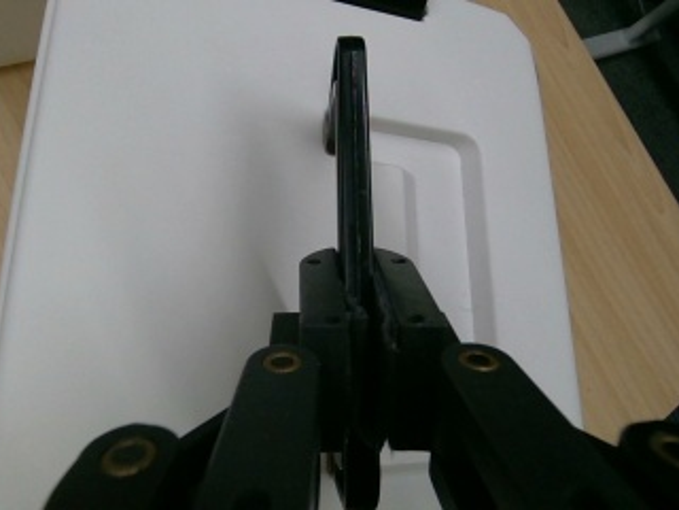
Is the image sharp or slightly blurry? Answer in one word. Blurry
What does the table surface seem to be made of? It seems to be made of light-coloured wood or a wood-effect material.
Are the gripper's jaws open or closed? The jaws are closed on a thin black object.
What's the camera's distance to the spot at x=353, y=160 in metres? 0.105 m
